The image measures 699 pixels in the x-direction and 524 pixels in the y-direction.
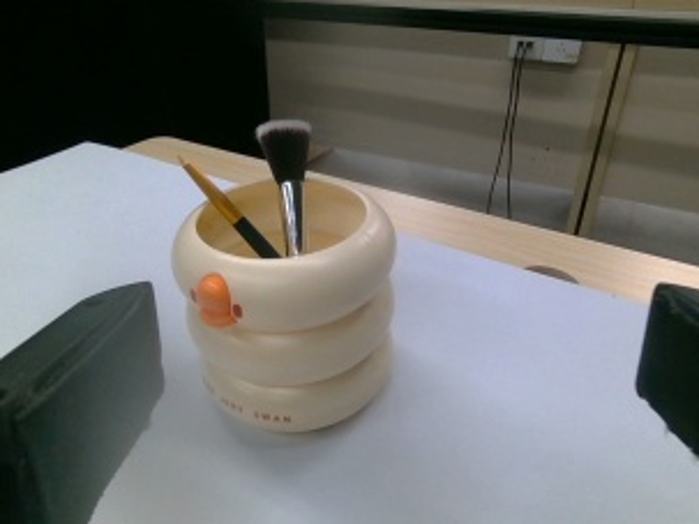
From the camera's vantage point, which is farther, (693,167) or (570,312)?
(693,167)

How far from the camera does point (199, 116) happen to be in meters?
1.181

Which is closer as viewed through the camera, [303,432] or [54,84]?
[303,432]

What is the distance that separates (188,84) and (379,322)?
1.062 meters

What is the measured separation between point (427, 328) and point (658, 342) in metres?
0.226

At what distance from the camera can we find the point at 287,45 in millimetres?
1622

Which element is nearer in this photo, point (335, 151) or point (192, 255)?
point (192, 255)

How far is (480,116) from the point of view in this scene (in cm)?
143.9

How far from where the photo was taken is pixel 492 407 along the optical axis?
0.257m

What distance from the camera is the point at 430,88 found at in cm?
146.9

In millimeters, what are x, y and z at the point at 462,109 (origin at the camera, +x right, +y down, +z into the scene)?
(329, -442, 1455)

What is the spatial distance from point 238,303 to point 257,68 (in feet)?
4.003

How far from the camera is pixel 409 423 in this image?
25.0 cm

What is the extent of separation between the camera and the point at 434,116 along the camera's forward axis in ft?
4.943

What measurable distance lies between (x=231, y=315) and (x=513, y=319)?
188 mm

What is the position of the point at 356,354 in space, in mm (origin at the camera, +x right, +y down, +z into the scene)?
(3, 42, 229)

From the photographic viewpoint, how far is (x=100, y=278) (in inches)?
14.36
